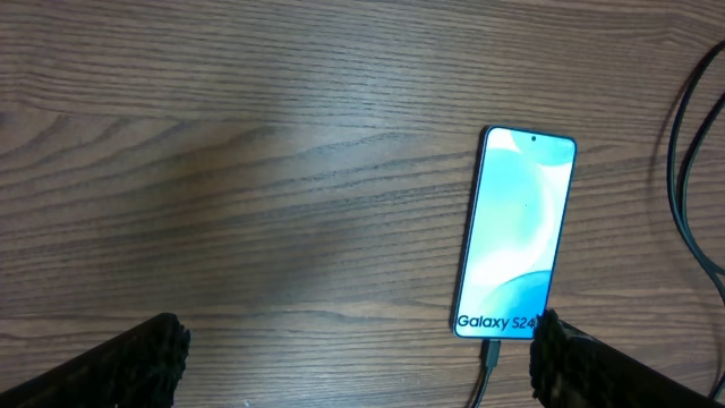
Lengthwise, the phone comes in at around 6.2 inches.
